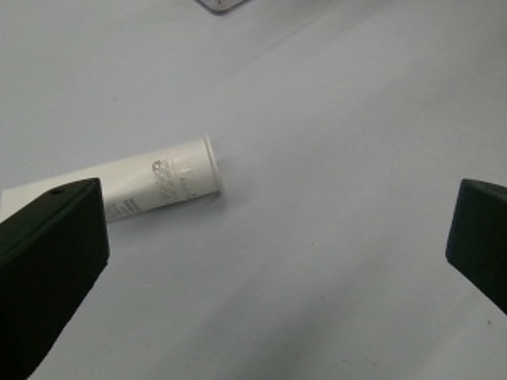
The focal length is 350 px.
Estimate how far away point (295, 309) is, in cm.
13.7
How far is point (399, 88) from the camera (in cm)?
18.9
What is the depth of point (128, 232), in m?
0.155
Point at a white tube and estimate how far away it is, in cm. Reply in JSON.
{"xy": [151, 180], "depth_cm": 14.1}
